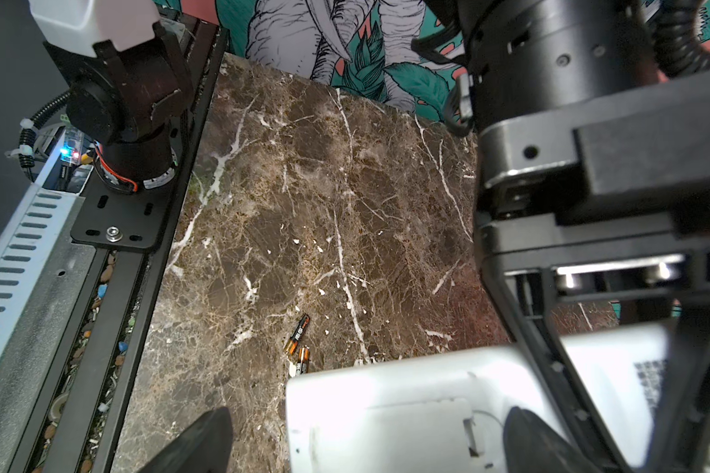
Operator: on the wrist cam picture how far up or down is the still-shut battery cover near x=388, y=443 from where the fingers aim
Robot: down 1.6 cm
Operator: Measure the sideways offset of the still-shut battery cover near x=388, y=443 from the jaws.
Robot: right 0.9 cm
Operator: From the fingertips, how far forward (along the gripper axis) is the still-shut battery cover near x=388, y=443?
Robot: 0.6 cm
